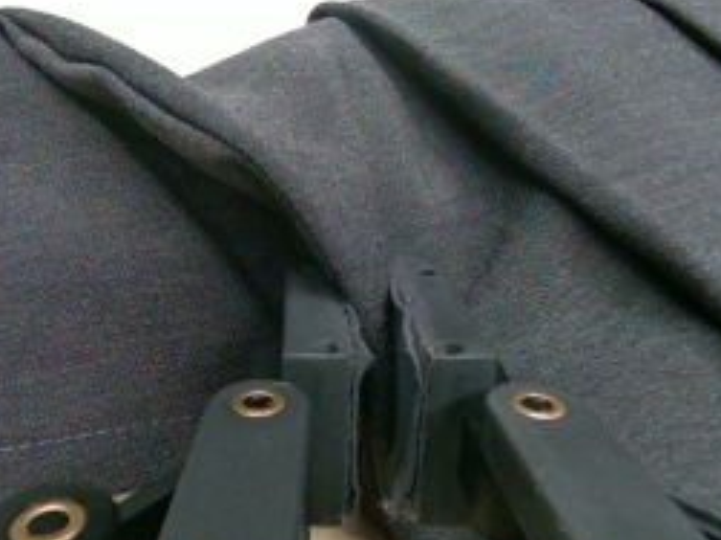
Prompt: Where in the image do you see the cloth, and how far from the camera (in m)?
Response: (130, 248), 0.11 m

